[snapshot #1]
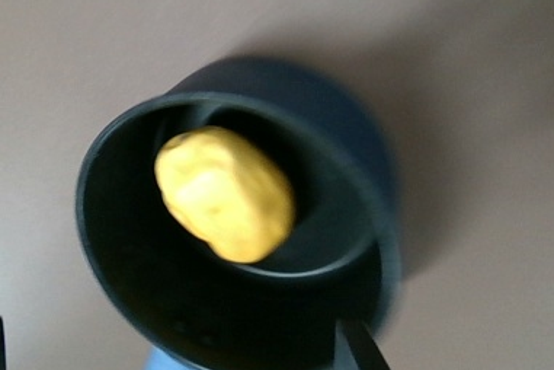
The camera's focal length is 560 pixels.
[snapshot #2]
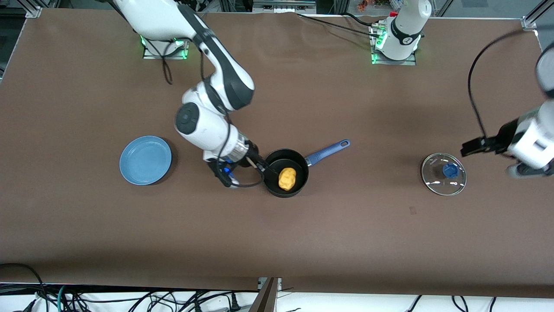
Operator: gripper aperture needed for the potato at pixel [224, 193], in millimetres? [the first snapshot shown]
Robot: 85
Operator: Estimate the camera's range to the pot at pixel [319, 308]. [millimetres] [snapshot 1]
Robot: 336
